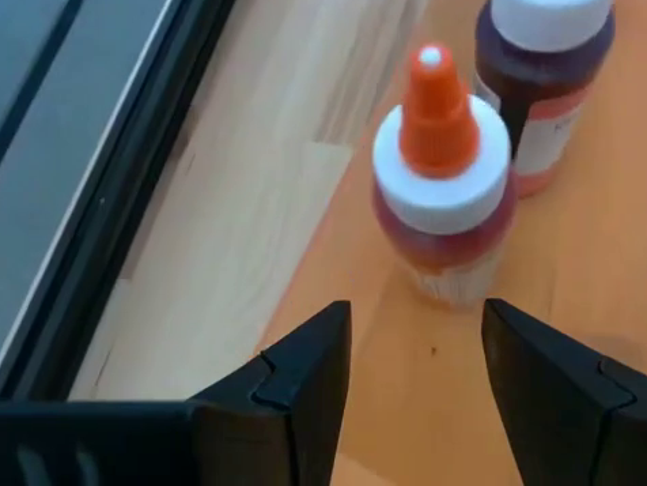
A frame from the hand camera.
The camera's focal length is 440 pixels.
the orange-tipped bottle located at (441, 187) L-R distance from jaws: right 0.4 cm
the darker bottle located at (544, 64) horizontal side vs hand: right
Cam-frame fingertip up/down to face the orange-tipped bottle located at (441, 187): up
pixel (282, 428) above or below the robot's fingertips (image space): below
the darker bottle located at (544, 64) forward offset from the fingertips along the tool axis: 2.5 cm
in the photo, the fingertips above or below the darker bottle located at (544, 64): below
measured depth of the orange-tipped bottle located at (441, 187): 9.7 cm
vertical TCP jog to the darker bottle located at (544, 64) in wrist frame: up 6.0 cm
